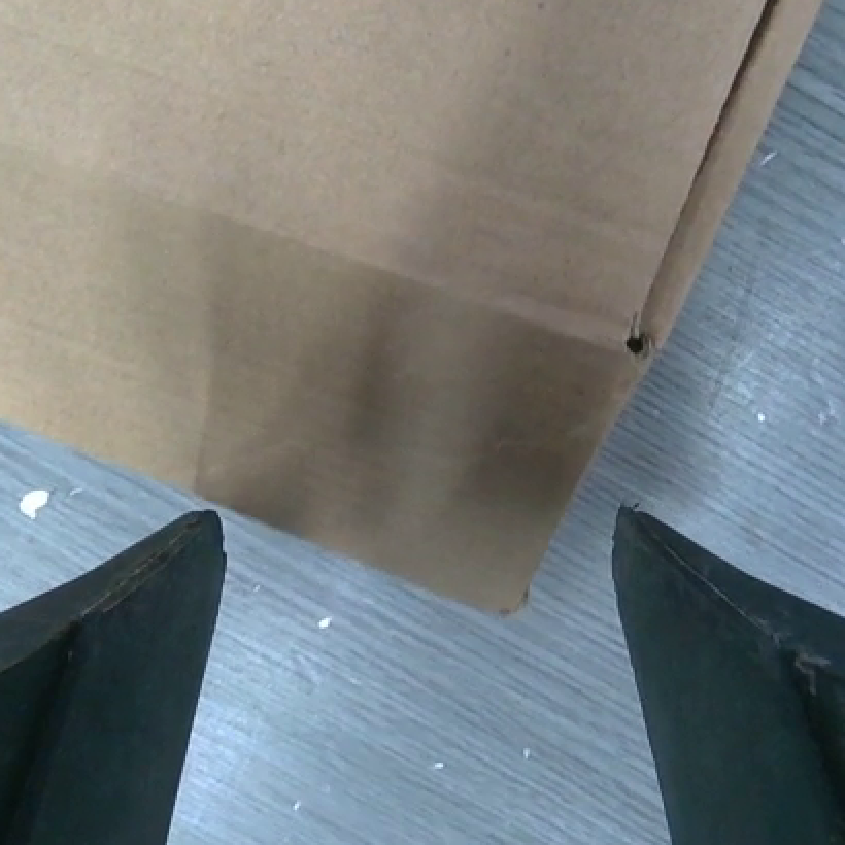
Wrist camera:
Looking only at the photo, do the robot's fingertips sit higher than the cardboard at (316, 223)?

no

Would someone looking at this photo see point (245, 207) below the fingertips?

no

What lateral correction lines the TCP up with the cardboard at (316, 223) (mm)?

11 millimeters to the left

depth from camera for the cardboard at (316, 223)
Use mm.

104 millimeters

